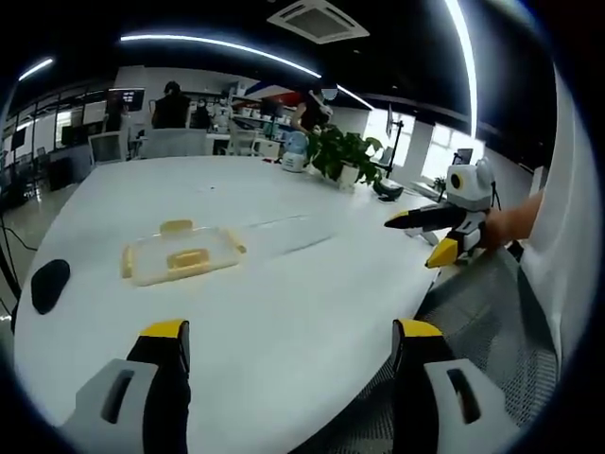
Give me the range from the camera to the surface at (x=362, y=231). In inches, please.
20.2 in
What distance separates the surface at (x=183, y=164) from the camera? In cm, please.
79.5 cm
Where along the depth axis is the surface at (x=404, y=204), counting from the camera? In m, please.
0.958 m
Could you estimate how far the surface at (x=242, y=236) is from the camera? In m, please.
0.364 m
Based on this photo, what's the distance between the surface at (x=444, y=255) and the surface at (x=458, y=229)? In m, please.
0.050 m
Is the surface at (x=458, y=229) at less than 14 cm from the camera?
nope
